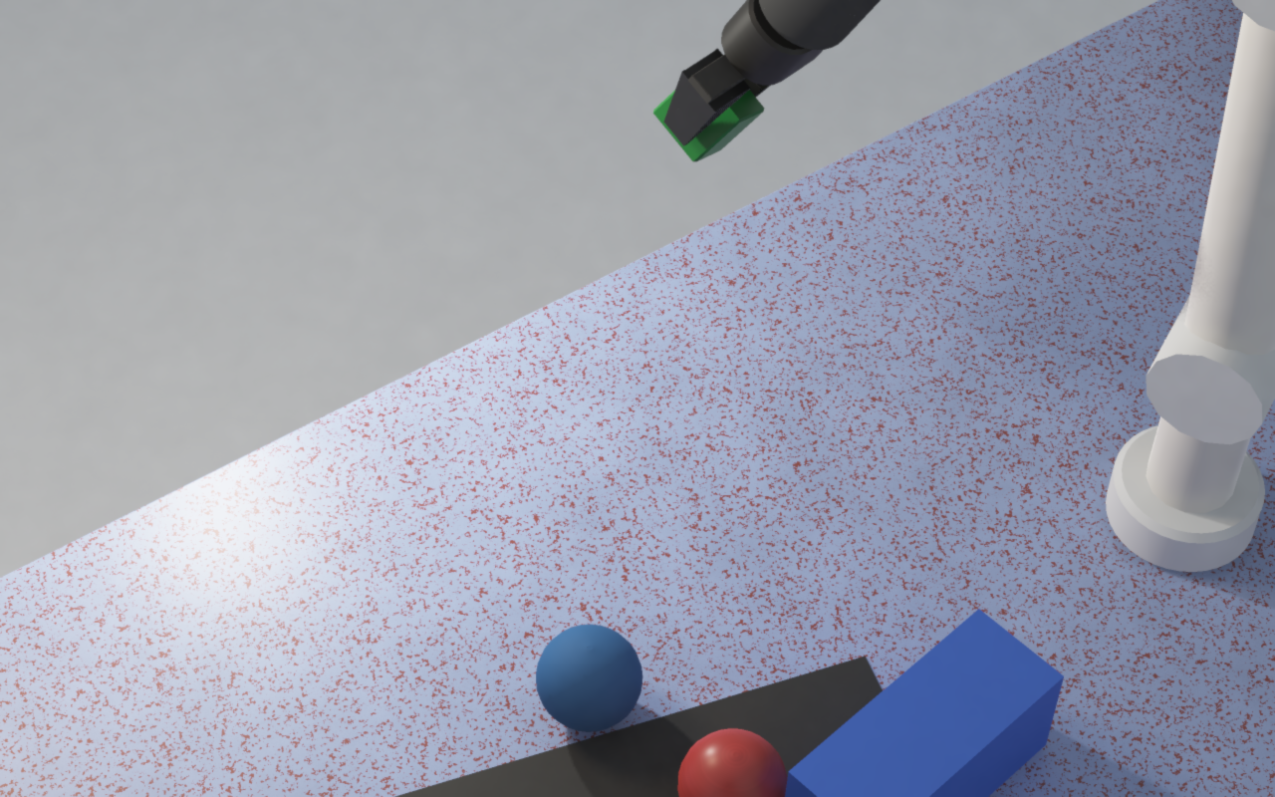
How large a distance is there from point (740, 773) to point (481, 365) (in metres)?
0.348

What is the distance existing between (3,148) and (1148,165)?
1.224 metres

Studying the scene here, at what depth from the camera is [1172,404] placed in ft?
4.931

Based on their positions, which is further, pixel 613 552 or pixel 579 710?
pixel 613 552

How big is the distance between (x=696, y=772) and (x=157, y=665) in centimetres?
30.7

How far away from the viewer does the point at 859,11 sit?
1437mm

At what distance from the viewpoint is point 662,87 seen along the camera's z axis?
8.819 feet

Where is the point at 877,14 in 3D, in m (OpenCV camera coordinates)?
(0.233, -0.374, 2.760)

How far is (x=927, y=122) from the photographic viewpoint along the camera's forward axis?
1.812m

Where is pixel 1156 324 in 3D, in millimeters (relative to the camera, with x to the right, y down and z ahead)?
(313, -45, 1710)

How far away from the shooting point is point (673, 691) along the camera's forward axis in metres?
1.533

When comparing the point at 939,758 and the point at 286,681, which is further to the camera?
the point at 286,681

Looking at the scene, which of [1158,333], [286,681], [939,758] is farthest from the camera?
[1158,333]

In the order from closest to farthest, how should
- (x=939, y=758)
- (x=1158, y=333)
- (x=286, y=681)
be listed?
(x=939, y=758), (x=286, y=681), (x=1158, y=333)

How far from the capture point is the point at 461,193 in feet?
8.508

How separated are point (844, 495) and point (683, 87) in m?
0.270

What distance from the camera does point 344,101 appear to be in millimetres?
2664

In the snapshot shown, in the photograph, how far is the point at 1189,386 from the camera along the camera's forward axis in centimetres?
148.6

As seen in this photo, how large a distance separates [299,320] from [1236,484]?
1108 millimetres

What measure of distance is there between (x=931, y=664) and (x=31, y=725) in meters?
0.478

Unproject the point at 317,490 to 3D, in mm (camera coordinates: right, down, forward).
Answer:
(-182, 52, 1612)

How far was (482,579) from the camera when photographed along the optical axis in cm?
157.6
